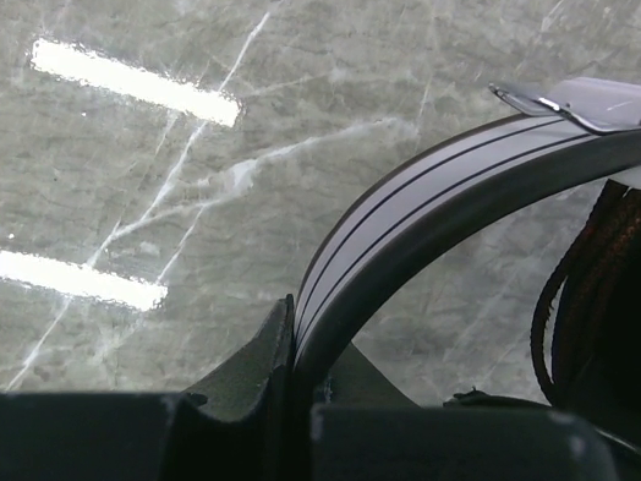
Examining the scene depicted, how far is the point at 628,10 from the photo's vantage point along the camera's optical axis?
25.6 cm

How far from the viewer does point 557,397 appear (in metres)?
0.16

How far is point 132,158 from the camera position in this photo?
223mm

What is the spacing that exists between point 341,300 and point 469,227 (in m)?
0.03

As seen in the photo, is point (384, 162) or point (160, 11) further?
point (384, 162)

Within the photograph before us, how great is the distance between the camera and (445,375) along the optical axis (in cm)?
26.8

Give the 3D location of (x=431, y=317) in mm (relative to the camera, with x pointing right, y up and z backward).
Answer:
(61, -42, -261)

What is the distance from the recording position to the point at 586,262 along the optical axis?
0.14 m

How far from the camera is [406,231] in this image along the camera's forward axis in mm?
86

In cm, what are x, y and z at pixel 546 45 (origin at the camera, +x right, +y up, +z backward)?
(11.9, 10.2, -25.1)

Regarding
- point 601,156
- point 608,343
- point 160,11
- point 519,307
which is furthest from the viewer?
point 519,307

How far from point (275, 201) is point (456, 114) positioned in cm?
10.3

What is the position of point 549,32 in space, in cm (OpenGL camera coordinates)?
(12.0, 10.9, -25.0)

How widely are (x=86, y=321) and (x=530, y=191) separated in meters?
0.21

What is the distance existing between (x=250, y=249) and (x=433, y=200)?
0.526ft

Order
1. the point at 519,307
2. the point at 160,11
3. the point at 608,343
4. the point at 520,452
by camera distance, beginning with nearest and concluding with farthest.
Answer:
the point at 520,452 < the point at 608,343 < the point at 160,11 < the point at 519,307

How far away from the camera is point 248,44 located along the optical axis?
0.23 m

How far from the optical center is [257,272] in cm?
24.1

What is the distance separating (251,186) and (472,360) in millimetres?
157

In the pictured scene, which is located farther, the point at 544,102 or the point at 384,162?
the point at 384,162

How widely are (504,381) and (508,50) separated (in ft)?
0.60

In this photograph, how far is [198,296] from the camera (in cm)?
23.7
